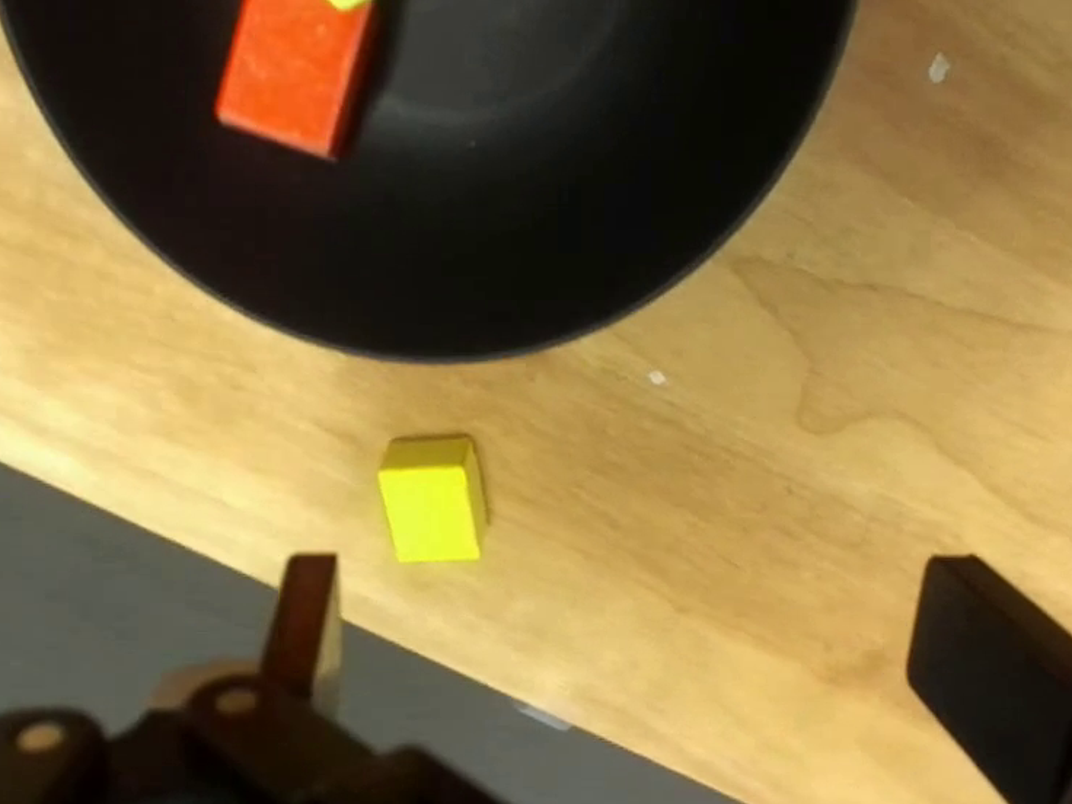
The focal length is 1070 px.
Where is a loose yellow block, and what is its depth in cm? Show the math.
Location: (433, 517)
Edge pixels: (430, 436), (433, 562)
Span in pixels = √((433 - 430)² + (562 - 436)²) = 126 px
Real span ≈ 4.1 cm
Depth = focal length × real span / span in pixels = 1070 × 4.1 / 126 = 34.8 cm
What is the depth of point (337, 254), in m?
0.271
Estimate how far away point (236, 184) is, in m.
0.269
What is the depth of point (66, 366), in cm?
35.0
